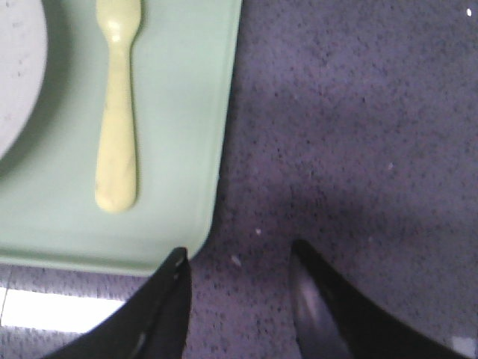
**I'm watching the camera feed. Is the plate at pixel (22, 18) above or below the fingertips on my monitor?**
Above.

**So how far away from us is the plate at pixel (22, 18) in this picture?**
Approx. 214 mm.

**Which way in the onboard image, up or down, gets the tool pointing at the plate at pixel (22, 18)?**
Up.

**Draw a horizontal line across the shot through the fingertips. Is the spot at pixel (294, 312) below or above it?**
Below.

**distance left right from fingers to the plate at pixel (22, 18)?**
Left 127 mm.

